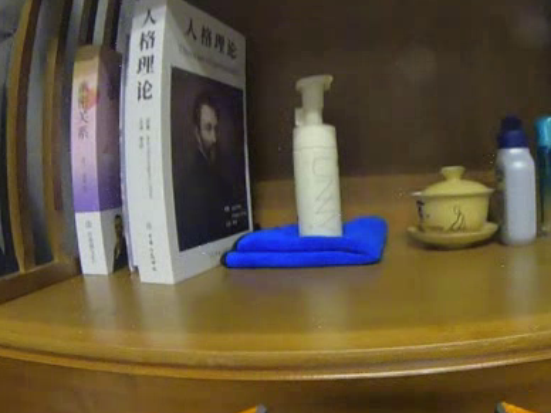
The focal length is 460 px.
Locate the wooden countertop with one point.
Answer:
[369,307]

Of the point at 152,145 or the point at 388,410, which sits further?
the point at 152,145

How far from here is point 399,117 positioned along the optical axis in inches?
25.00

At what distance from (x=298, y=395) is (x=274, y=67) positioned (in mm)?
570

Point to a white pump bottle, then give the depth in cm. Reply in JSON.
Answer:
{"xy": [314, 163], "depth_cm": 54.4}

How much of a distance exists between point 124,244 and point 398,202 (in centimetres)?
37.7

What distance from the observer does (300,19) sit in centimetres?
64.2

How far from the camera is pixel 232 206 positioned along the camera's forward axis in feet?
1.76

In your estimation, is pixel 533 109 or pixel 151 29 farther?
pixel 533 109

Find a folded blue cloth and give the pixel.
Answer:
[308, 246]

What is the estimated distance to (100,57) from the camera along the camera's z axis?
46.9cm

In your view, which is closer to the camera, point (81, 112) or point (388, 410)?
point (388, 410)

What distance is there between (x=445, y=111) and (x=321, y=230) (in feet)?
0.93

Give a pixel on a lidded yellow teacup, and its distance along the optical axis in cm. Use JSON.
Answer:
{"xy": [455, 207], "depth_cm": 46.6}

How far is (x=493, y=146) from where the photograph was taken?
2.016 ft

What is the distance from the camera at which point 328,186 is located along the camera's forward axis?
544 mm

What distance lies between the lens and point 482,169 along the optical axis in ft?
2.04

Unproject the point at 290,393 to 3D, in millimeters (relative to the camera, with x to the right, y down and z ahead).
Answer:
(3, 94, 190)

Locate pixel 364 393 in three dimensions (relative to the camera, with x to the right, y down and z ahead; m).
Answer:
(0.035, 0.093, 0.183)

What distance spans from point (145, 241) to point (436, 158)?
42.5 cm

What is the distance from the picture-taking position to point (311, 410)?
0.613ft
